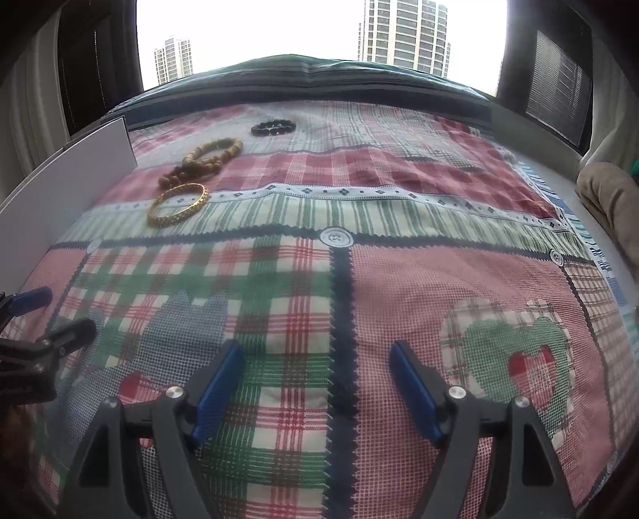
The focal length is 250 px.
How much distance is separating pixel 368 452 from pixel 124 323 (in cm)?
15.7

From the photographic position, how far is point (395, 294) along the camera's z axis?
0.137 meters

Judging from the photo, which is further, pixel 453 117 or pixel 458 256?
pixel 453 117

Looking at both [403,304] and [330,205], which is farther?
[330,205]

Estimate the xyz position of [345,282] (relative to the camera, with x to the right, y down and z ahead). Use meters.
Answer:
(0.017, 0.004, 0.141)

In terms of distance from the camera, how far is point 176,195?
0.740 ft

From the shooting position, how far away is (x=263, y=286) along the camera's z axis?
0.460ft

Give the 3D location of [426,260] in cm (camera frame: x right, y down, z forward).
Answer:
(7.6, -1.0, 15.6)

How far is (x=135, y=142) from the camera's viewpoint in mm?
413

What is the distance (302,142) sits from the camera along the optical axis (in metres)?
0.306

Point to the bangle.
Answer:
(178, 204)

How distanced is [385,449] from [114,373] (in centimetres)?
14.9

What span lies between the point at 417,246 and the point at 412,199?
64 mm

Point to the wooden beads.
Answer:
[204, 160]

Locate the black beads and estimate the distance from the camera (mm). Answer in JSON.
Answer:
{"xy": [274, 127], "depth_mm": 366}

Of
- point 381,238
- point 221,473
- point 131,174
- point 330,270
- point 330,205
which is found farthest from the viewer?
point 131,174

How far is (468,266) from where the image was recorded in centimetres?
15.4

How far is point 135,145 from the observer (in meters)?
0.393

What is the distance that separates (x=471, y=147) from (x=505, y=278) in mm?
365

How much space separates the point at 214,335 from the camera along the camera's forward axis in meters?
0.120
